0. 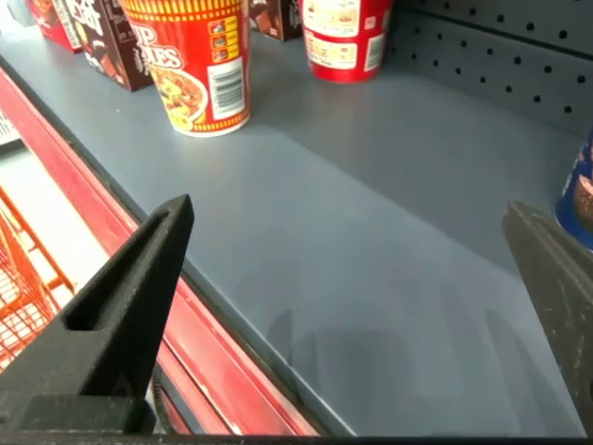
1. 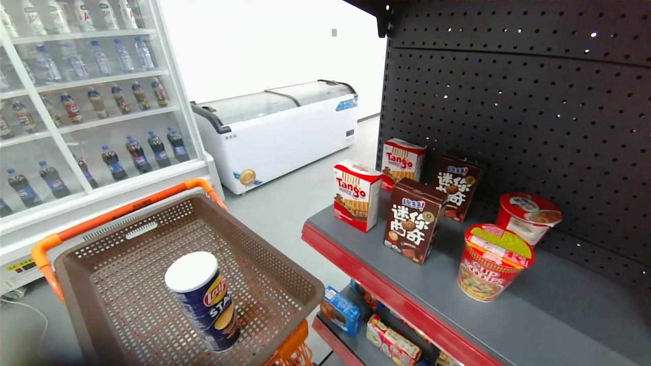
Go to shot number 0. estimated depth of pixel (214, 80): 277 mm
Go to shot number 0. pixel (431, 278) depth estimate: 199 mm
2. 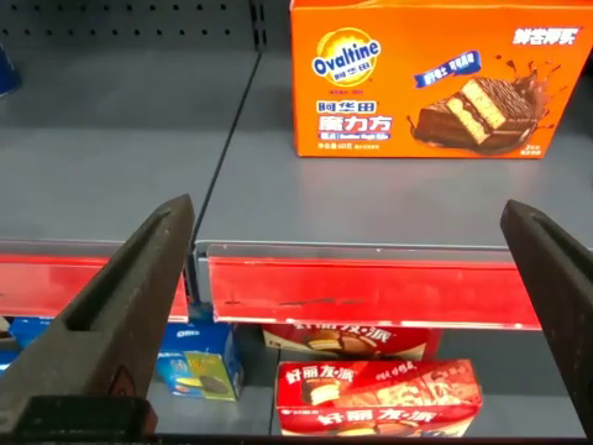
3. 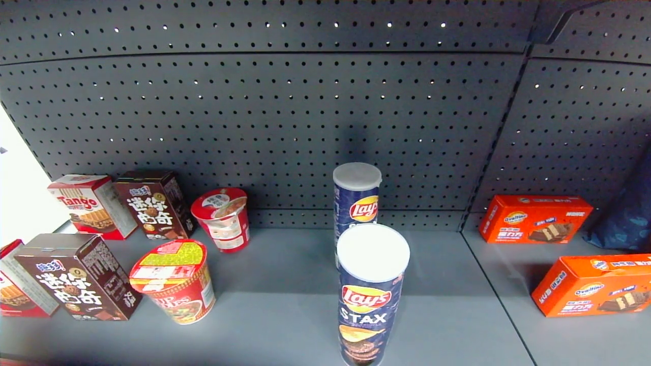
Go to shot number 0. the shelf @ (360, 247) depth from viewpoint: 214 mm
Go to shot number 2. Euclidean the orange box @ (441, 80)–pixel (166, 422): 556 mm
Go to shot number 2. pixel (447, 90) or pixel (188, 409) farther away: pixel (188, 409)
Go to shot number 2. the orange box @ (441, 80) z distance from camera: 247 mm
